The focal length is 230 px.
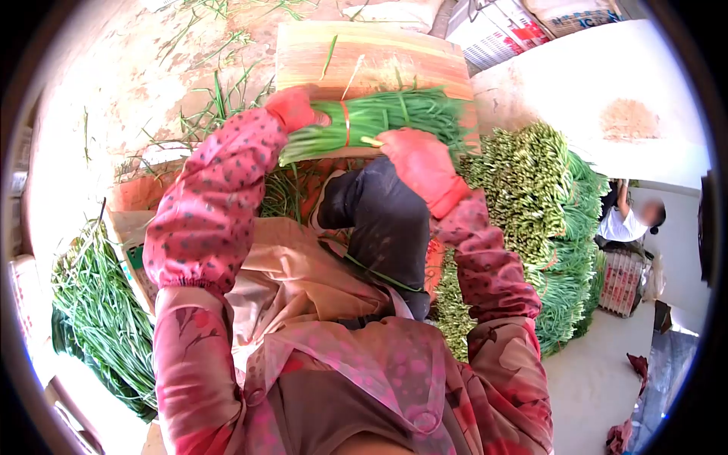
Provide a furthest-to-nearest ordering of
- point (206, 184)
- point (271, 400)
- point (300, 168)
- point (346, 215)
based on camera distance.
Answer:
point (300, 168), point (346, 215), point (206, 184), point (271, 400)

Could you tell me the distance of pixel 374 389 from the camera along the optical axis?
6.26 inches

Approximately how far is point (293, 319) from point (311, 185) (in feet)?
1.693

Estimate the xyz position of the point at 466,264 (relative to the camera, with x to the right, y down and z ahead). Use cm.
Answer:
(15.1, 5.1, 30.9)

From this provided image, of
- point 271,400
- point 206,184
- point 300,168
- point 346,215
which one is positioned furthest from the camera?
point 300,168

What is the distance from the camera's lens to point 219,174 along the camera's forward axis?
0.732 ft

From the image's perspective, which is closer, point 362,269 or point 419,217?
point 419,217

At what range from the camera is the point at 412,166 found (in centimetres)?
29.0

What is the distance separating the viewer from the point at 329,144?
1.375ft

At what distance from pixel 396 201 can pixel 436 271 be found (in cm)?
63.5

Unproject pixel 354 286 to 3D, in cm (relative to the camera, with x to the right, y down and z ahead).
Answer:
(-1.2, 9.7, 38.7)

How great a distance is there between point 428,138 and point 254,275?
0.352m

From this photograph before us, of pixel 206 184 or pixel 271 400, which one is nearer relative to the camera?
pixel 271 400

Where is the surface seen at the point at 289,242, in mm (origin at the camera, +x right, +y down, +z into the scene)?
(-157, 28, 486)

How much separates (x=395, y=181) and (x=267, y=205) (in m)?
0.476

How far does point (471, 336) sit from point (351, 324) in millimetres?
189

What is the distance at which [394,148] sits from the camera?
0.306 m

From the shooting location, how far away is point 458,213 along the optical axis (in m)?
0.273

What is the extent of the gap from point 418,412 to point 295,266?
0.305 meters

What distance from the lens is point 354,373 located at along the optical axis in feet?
0.549

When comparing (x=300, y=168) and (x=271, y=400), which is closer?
(x=271, y=400)

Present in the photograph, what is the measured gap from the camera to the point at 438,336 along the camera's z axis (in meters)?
0.273

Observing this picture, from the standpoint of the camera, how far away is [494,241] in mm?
285
